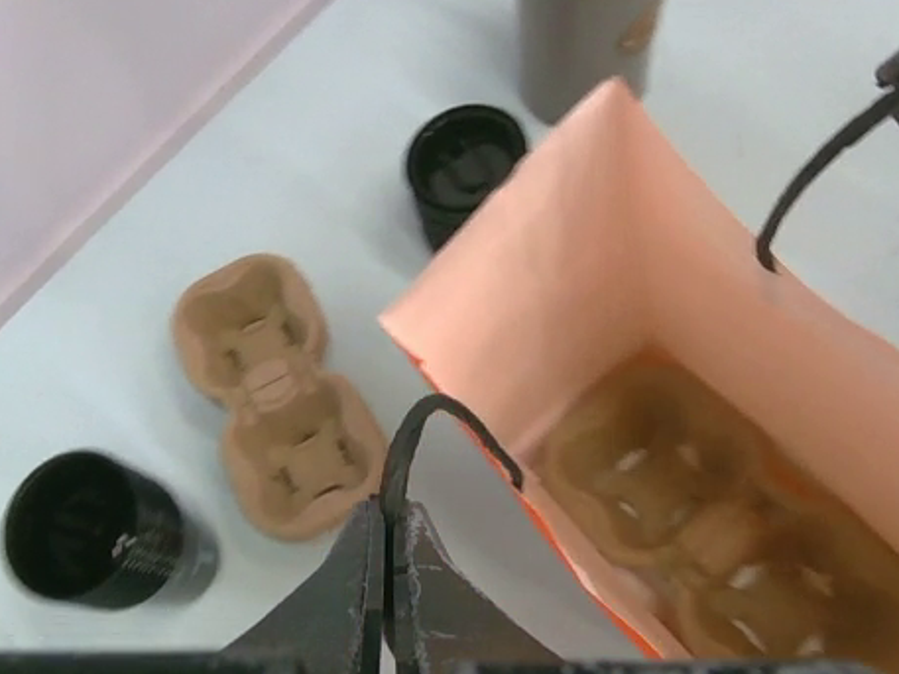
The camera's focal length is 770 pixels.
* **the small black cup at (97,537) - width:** 9.3 centimeters
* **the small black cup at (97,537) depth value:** 51.0 centimeters
